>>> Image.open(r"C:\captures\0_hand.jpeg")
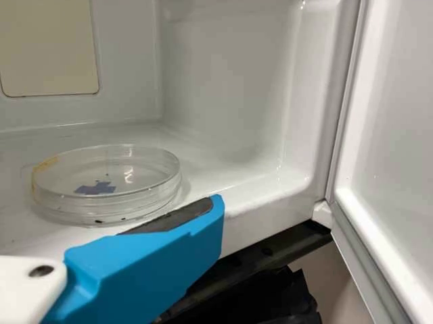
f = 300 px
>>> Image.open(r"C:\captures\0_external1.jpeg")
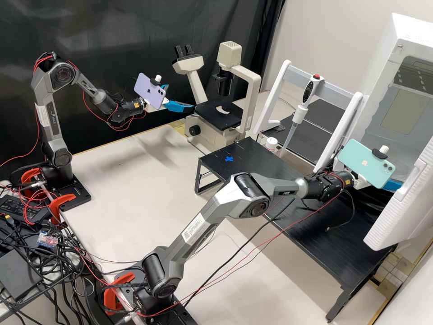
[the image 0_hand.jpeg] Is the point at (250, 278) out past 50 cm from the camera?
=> No.
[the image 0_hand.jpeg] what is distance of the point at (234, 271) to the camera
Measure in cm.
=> Approximately 21.0 cm.
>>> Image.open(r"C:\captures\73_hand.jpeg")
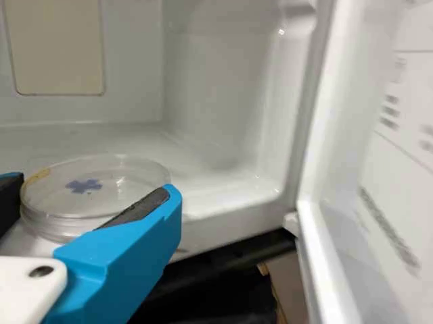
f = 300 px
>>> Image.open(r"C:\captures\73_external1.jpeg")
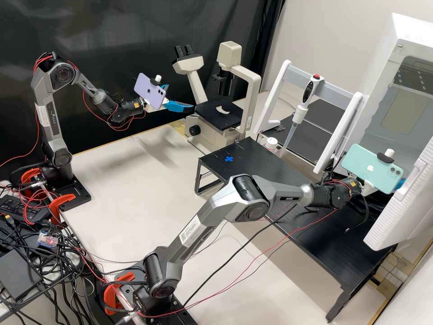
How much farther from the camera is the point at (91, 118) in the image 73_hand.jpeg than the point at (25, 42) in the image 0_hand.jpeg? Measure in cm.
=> 8.2 cm.
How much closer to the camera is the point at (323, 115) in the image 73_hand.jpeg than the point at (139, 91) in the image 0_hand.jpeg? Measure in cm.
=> 16.5 cm.
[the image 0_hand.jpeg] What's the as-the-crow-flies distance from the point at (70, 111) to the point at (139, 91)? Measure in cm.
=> Approximately 8.3 cm.
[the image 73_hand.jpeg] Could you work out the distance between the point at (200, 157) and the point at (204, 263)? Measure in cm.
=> Approximately 11.5 cm.
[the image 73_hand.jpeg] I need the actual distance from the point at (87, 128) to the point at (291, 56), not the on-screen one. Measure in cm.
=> Approximately 25.7 cm.
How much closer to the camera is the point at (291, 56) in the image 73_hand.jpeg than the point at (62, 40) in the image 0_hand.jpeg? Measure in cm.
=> 10.1 cm.
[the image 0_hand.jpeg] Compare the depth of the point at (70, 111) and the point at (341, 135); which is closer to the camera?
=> The point at (341, 135).
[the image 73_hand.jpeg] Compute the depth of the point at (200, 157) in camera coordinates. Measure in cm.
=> Approximately 31.3 cm.
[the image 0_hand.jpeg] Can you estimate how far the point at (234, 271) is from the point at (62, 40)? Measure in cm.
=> Approximately 28.8 cm.
